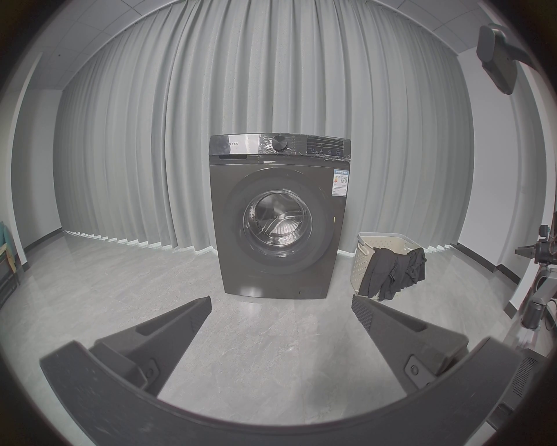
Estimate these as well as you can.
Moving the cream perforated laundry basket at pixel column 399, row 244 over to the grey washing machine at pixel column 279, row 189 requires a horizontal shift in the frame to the left.
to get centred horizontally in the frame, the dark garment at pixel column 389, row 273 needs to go left.
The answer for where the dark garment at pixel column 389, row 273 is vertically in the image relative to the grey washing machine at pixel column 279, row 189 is down.
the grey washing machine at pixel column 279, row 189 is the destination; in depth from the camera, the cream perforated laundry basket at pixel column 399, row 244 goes closer
